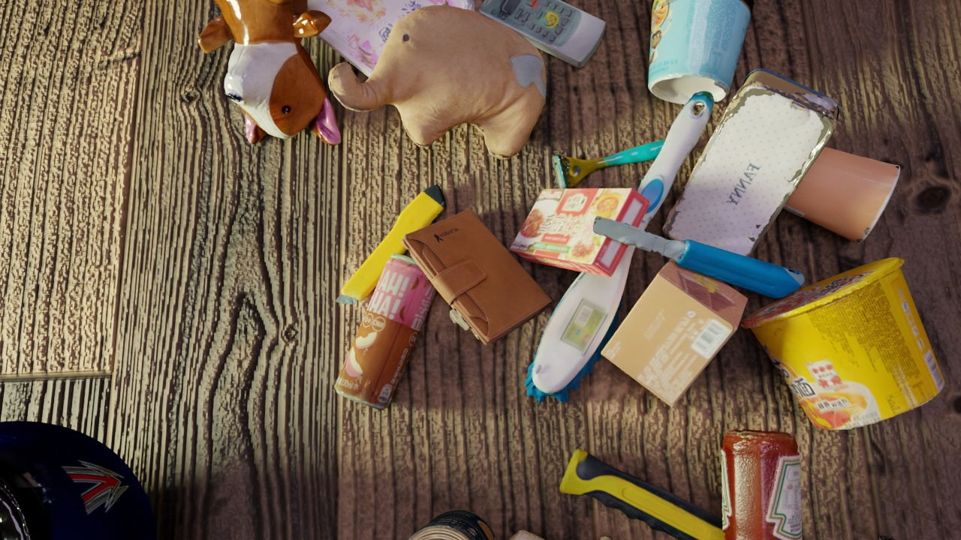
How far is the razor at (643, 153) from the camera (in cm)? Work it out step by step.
Edges: (552, 164), (661, 148)
Actual size across the line of sight ≈ 11.3 cm
Apparent size = √((661 - 552)² + (164 - 148)²) = 110 px
Focal length ≈ 690 px
Distance = focal length · actual size / apparent size = 690 · 11.3 / 110 = 70.9 cm
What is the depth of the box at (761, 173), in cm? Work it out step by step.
Edges: (798, 83), (709, 245)
Actual size across the line of sight ≈ 16.8 cm
Apparent size = √((798 - 709)² + (245 - 83)²) = 185 px
Distance = focal length · actual size / apparent size = 690 · 16.8 / 185 = 62.7 cm
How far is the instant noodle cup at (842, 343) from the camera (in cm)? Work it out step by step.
Edges: (741, 325), (903, 263)
Actual size across the line of sight ≈ 14.9 cm
Apparent size = √((903 - 741)² + (325 - 263)²) = 173 px
Distance = focal length · actual size / apparent size = 690 · 14.9 / 173 = 59.4 cm
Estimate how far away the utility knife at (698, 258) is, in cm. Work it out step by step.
Edges: (593, 228), (799, 288)
Actual size across the line of sight ≈ 18.5 cm
Apparent size = √((799 - 593)² + (288 - 228)²) = 215 px
Distance = focal length · actual size / apparent size = 690 · 18.5 / 215 = 59.4 cm
